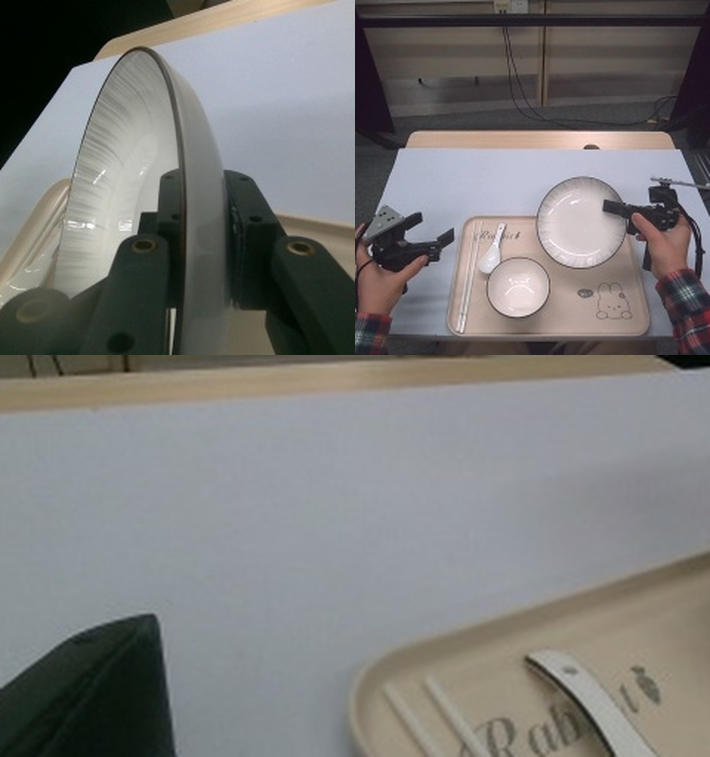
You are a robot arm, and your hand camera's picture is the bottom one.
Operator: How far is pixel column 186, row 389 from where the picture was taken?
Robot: Approximately 0.459 metres.
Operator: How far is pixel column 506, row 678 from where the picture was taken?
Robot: Approximately 0.239 metres.
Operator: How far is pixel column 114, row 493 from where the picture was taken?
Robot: Approximately 0.306 metres.
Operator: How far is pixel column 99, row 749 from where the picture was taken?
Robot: Approximately 0.072 metres.
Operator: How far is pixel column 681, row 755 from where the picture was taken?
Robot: Approximately 0.220 metres.
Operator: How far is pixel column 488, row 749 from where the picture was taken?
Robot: Approximately 0.211 metres.
